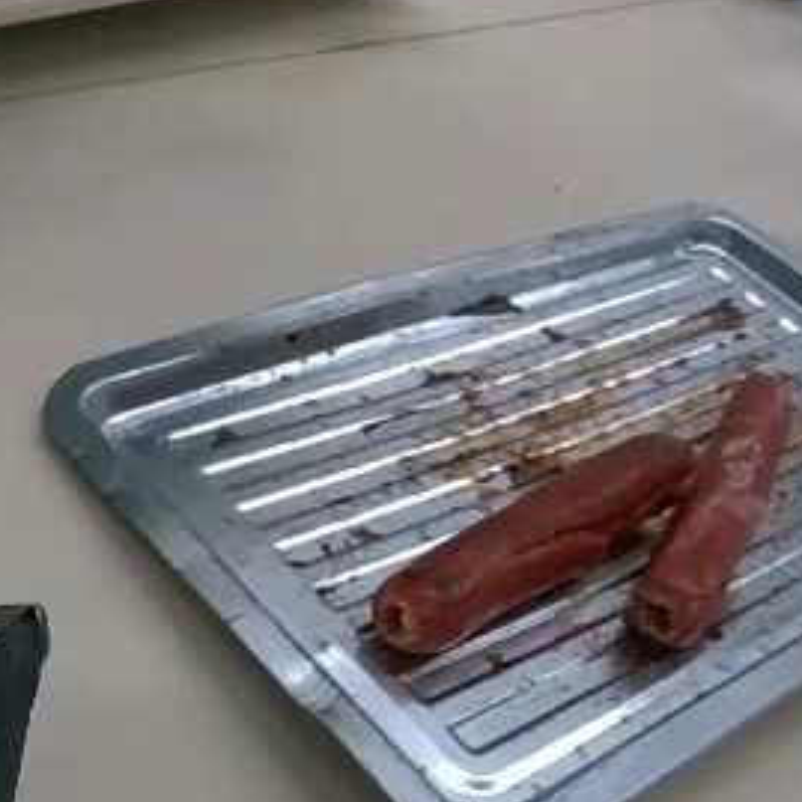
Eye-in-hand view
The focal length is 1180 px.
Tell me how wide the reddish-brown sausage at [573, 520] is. 1.8 cm.
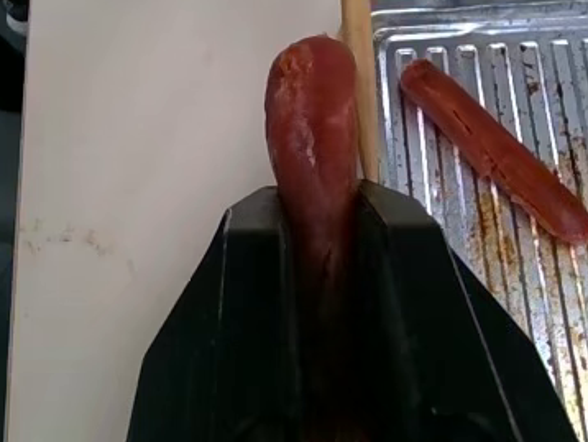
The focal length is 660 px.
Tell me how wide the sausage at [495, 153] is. 1.8 cm.
